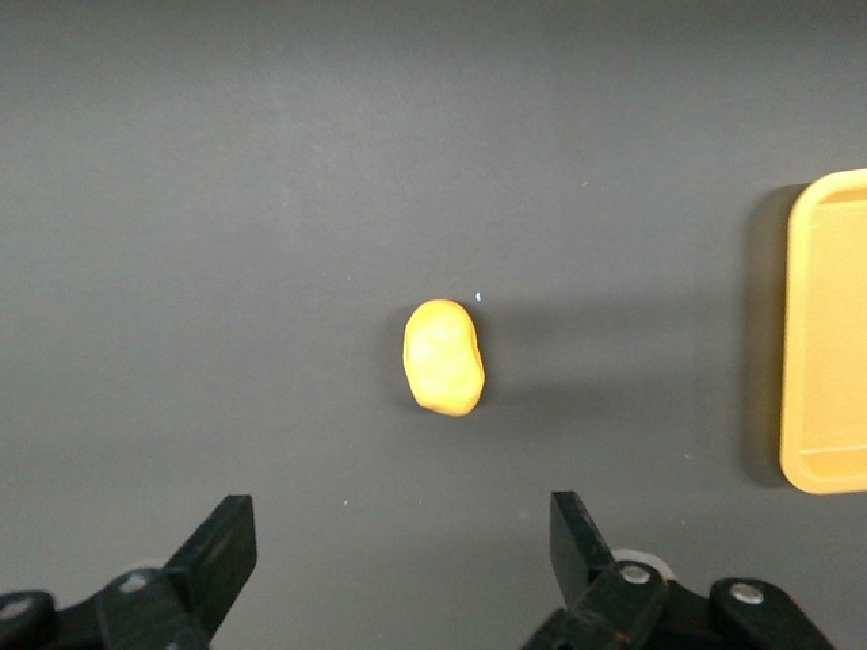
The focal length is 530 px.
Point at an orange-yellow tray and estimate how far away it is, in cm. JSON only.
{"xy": [822, 450], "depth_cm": 45.0}
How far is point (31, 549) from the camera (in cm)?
47.3
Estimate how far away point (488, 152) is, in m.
0.406
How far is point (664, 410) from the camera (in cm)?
44.9
